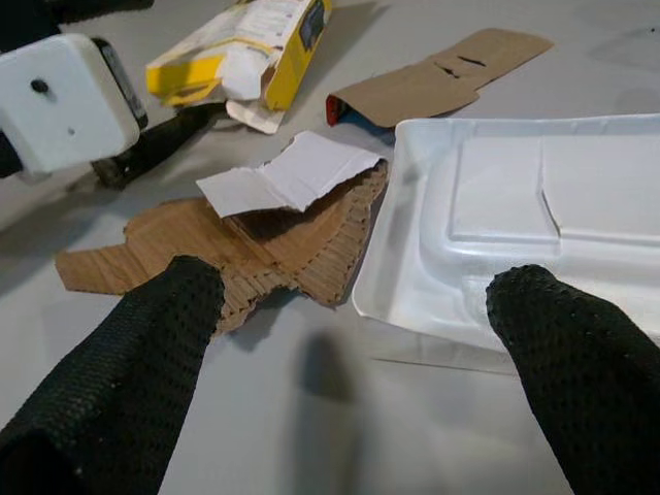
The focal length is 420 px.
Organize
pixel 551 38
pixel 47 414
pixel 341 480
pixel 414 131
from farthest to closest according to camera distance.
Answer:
1. pixel 551 38
2. pixel 414 131
3. pixel 341 480
4. pixel 47 414

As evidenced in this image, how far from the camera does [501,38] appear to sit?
280 millimetres

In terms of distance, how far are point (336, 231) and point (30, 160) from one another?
0.415 ft

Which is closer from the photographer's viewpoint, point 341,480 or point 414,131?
point 341,480

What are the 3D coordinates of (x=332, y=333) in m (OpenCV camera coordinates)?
(0.001, 0.030, 0.142)

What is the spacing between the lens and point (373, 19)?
36.0 centimetres

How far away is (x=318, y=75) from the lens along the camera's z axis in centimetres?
29.8

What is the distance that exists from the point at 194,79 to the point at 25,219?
0.124 metres

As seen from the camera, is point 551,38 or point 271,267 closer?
point 271,267

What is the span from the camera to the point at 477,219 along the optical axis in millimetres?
128

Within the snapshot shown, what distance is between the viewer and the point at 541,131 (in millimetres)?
153

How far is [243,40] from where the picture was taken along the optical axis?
0.247 meters

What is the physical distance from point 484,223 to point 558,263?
0.023 m

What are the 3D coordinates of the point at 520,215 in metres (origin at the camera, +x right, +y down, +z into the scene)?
(0.057, -0.009, 0.125)

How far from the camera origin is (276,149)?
0.238 metres

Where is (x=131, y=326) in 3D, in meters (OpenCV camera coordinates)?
(-0.031, 0.013, 0.066)

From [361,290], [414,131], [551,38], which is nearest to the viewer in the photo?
[361,290]

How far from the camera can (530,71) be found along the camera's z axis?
0.246 metres

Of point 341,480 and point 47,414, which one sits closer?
point 47,414

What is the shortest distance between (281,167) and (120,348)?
139 millimetres

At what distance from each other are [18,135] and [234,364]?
0.123 metres

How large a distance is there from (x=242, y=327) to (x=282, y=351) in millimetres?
19

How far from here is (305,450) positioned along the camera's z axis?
11.7 centimetres
